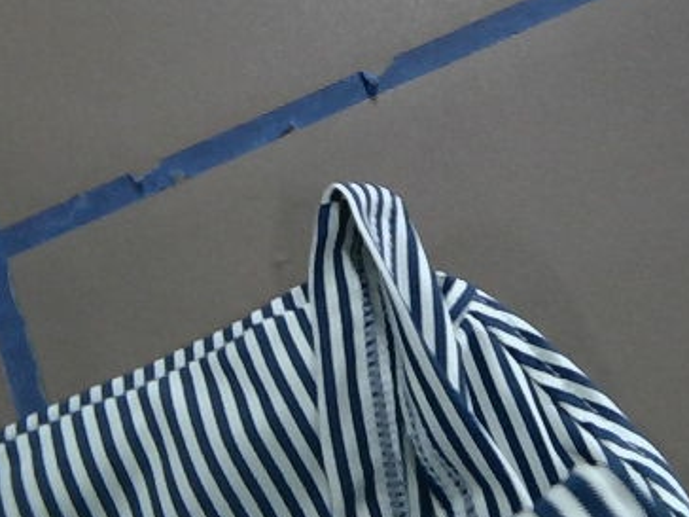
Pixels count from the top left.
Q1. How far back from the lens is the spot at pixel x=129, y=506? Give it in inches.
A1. 9.2 inches

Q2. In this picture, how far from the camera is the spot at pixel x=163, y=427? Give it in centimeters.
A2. 23.7 centimeters

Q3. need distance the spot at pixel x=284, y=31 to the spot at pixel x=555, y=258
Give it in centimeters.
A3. 11.2 centimeters

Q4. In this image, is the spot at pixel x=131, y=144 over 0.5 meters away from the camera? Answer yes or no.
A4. no

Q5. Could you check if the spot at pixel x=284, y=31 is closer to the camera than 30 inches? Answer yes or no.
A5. yes

